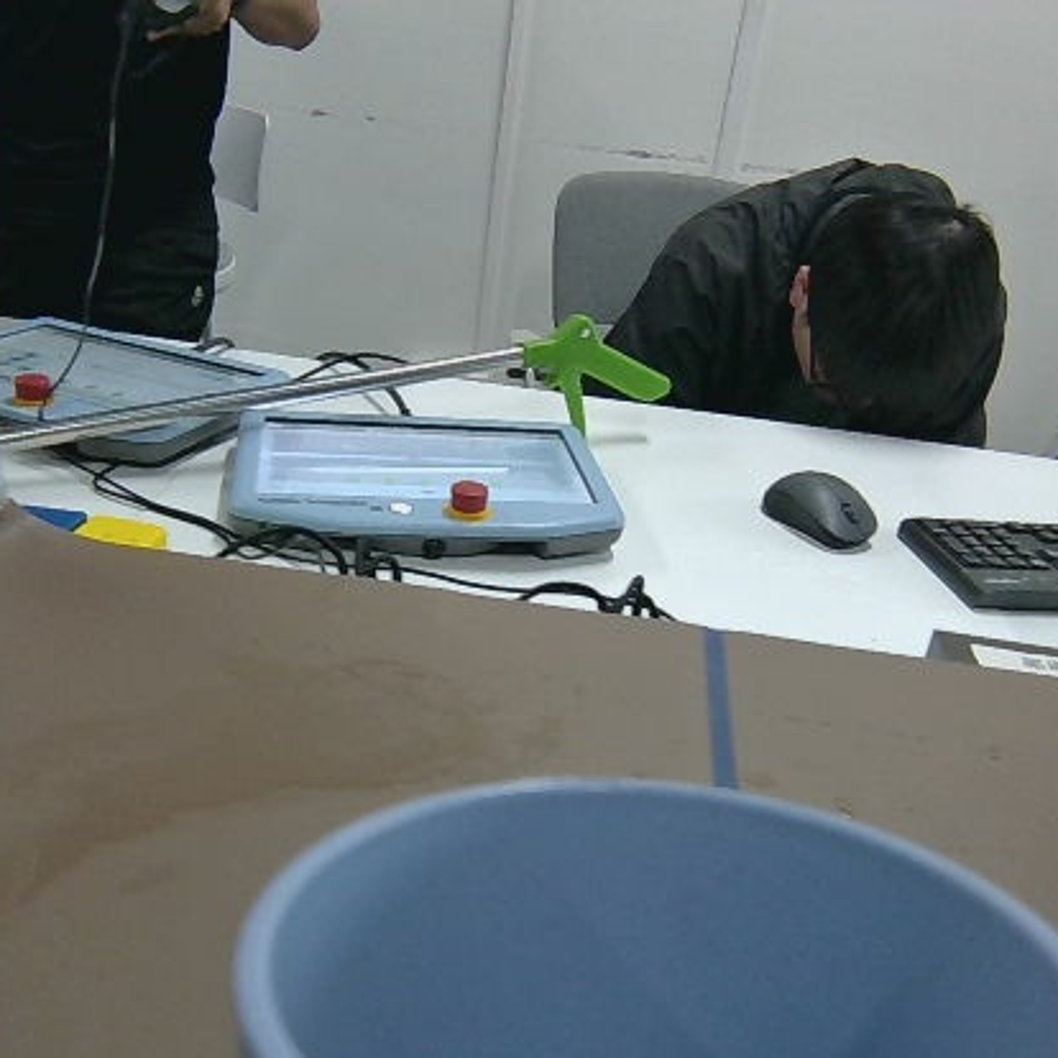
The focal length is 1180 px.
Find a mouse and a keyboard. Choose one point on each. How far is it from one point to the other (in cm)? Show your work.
Mouse: at (824, 509), depth ≈ 98.6 cm
Keyboard: at (1046, 568), depth ≈ 93.6 cm
Offset across the image ≈ 17.0 cm
Depth offset = 98.6 - 93.6 = 5.0 cm
Straight-line distance = √(offset across the image² + depth offset²) = √(17.0² + 5.0²) = 17.7 cm
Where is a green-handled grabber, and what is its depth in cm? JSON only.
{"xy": [573, 351], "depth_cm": 107.8}
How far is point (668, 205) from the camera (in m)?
1.912
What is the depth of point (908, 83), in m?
2.207
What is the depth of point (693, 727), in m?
0.521
